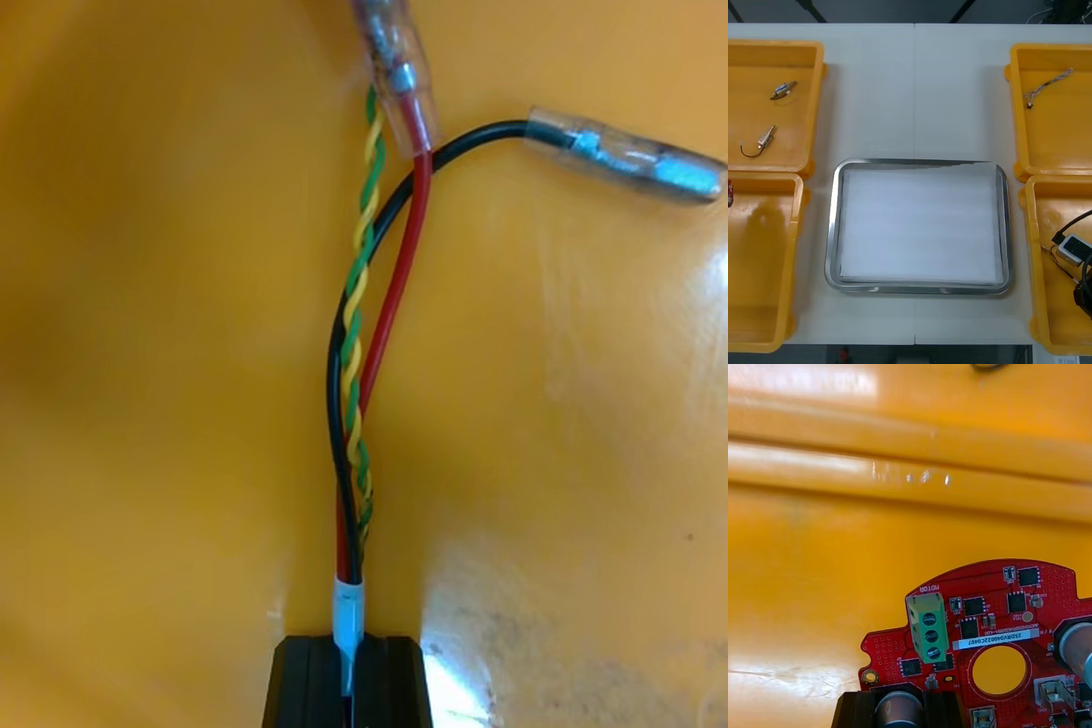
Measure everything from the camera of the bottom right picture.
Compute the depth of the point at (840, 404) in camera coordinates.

Approximately 18.1 centimeters

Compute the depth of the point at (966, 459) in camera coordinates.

Approximately 13.1 centimeters

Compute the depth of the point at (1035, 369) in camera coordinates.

Approximately 18.4 centimeters

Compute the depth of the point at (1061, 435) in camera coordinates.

Approximately 19.4 centimeters

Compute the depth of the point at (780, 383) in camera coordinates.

Approximately 17.7 centimeters

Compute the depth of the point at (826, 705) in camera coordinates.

Approximately 22.9 centimeters

